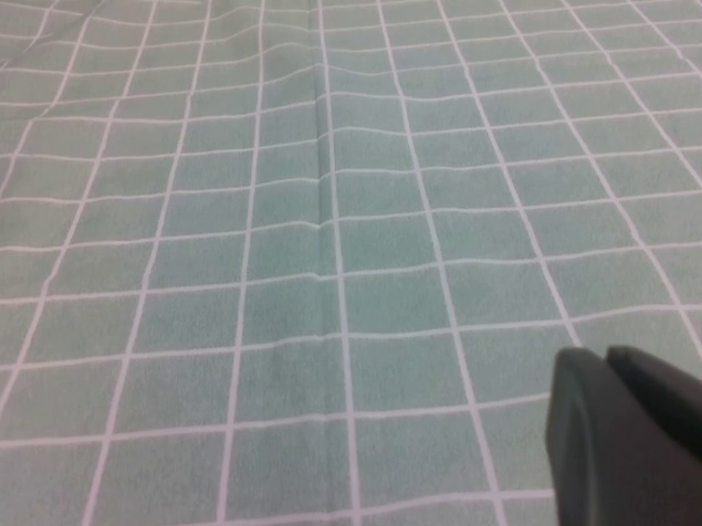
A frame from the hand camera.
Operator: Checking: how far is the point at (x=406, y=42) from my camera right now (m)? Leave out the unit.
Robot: 0.486
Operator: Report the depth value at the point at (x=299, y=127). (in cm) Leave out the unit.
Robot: 41.1
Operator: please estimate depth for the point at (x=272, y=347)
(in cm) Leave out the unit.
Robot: 28.2
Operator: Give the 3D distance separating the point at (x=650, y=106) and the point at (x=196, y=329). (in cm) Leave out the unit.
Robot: 29.4
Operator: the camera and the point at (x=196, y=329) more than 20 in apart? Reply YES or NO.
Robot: NO
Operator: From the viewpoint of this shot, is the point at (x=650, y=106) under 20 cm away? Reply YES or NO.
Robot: NO
